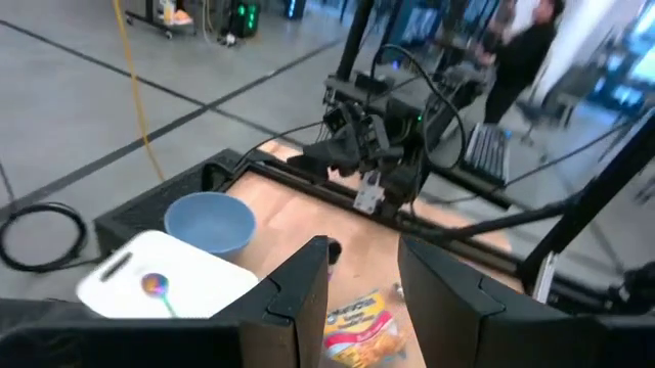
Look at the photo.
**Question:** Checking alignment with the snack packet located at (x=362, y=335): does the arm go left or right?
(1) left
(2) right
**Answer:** 2

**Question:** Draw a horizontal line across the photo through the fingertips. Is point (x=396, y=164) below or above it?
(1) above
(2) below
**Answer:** 1

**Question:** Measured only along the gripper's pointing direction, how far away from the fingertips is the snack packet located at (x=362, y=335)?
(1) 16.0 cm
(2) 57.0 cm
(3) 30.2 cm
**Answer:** 3

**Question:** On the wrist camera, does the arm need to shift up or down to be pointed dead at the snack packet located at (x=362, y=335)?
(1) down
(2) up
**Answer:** 1

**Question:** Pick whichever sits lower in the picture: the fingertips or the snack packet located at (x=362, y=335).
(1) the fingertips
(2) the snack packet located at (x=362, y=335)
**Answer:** 2

